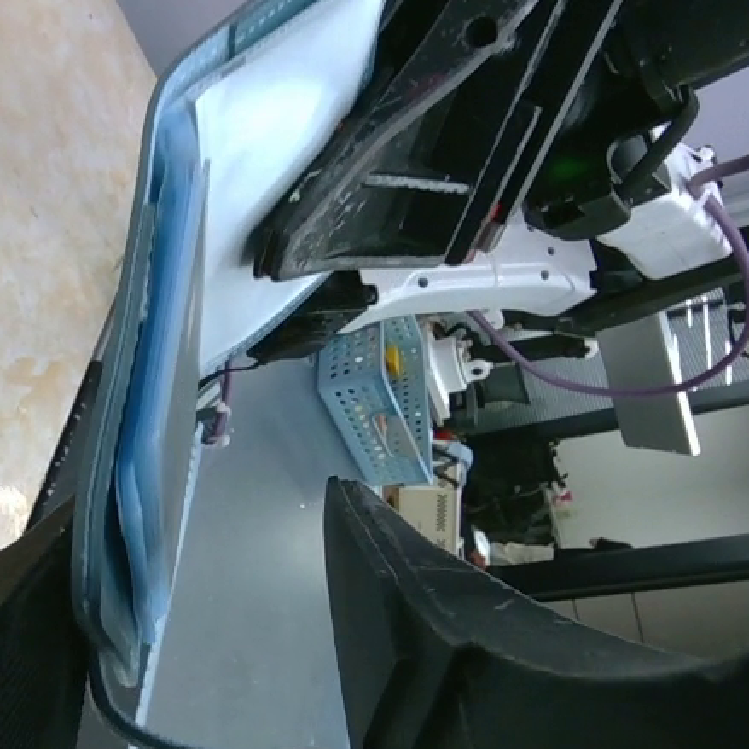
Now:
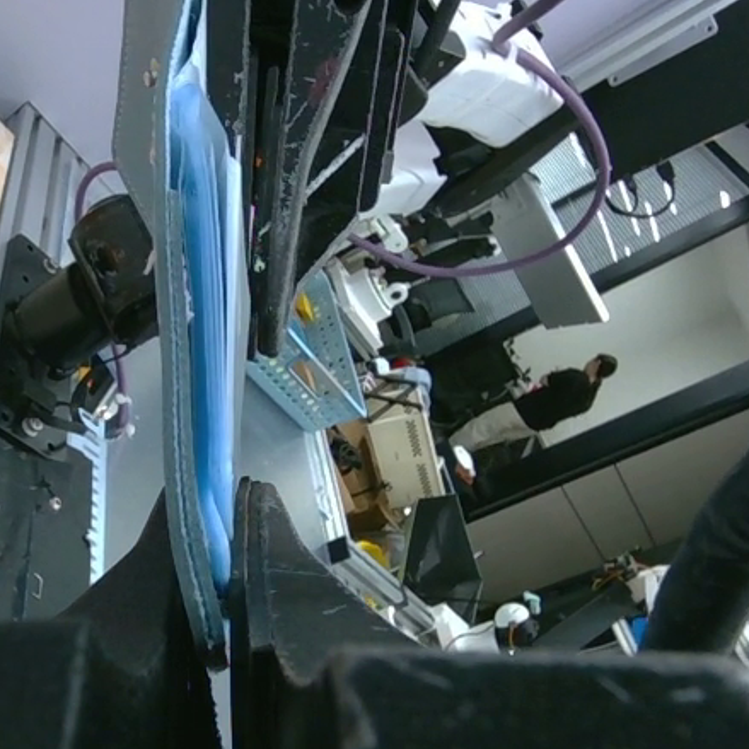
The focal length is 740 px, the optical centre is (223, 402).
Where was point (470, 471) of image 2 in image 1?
[484, 559]
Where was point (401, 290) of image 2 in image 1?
[483, 368]
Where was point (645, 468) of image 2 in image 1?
[661, 605]
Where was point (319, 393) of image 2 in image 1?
[392, 449]
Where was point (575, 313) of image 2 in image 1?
[664, 439]
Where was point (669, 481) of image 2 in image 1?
[682, 626]
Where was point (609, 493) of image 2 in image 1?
[619, 618]
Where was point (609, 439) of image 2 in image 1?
[632, 566]
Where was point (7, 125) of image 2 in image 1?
hidden
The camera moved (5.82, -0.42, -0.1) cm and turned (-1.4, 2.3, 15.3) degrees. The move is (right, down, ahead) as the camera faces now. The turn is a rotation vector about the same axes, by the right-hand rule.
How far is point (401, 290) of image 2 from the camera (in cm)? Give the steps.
Same point in image 1: (483, 368)
Lens distortion: small
With the camera's turn undone = (483, 368) rotated by (1.4, -2.3, -15.3) degrees = (431, 288)
Disparity in x = 431 − 401 = 30 px
Pixels from centre = 431 − 223 = 208 px
Depth = (focal length × move right − pixels from centre × move ahead) / disparity = (740 × 5.82 − 208 × (-0.1)) / 30 = (4306.8 − (-20.8)) / 30 = 4327.6 / 30 = 144.3 cm
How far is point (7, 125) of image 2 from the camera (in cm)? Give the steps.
Same point in image 1: hidden, so can't triangulate
Depth ≈ 72.0 cm
